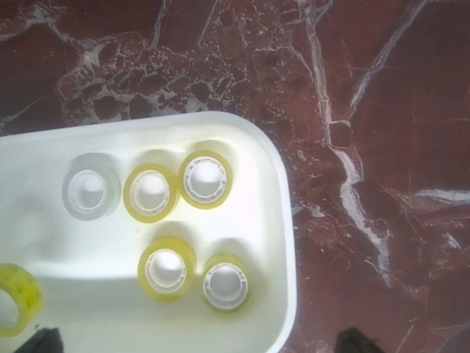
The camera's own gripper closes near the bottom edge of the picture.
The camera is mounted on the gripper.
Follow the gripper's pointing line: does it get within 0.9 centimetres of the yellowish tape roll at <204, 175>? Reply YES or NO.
NO
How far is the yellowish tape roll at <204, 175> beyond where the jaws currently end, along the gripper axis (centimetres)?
about 15.7 centimetres
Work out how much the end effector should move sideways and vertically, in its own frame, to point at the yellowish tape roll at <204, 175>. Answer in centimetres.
0.5 centimetres right; 2.0 centimetres down
